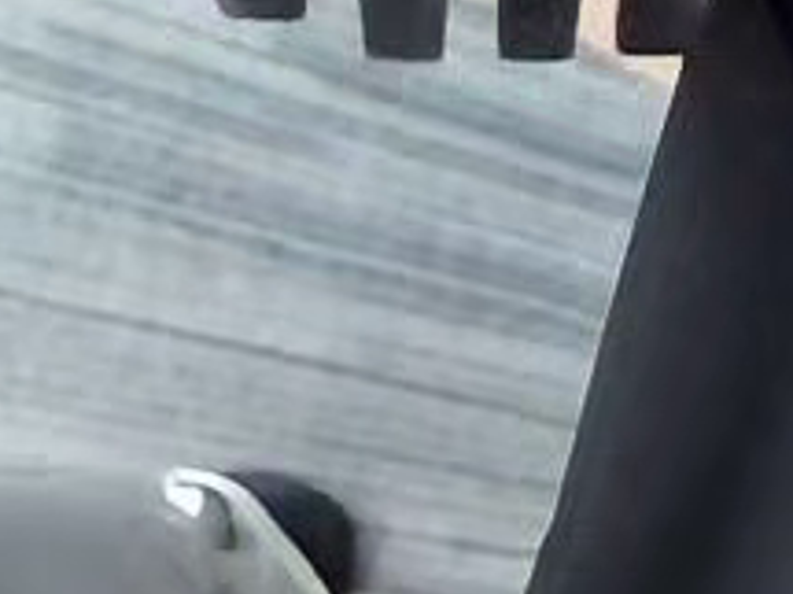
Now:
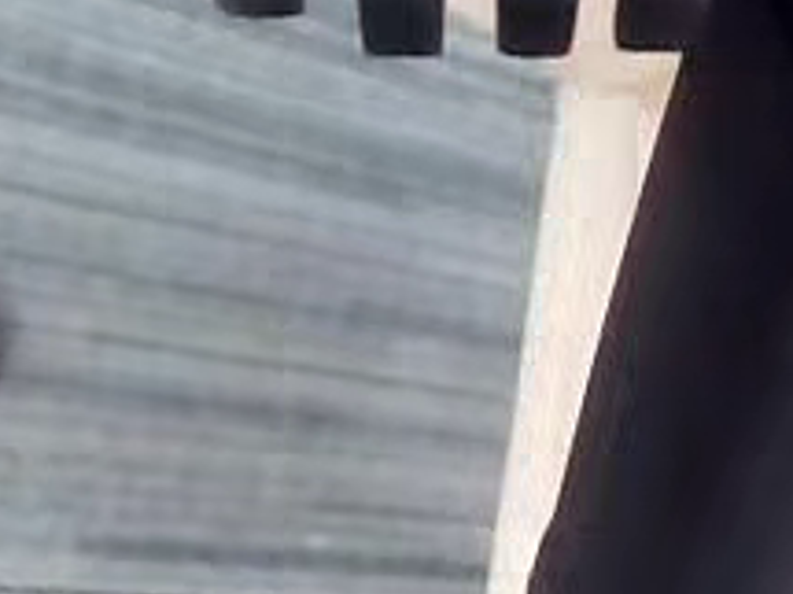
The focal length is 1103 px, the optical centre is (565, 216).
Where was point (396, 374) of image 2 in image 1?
hidden
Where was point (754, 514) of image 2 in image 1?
on the gripper
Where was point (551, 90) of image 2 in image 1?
out of view
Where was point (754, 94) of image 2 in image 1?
on the gripper
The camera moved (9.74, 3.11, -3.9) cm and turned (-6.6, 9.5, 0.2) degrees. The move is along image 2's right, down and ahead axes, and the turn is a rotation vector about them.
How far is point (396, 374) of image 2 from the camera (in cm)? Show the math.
Same point in image 1: hidden, so can't triangulate
Estimated depth ≈ 60.8 cm
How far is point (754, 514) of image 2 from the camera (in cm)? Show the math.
Same point in image 1: it moves with the camera, so can't triangulate
Estimated depth ≈ 5.0 cm
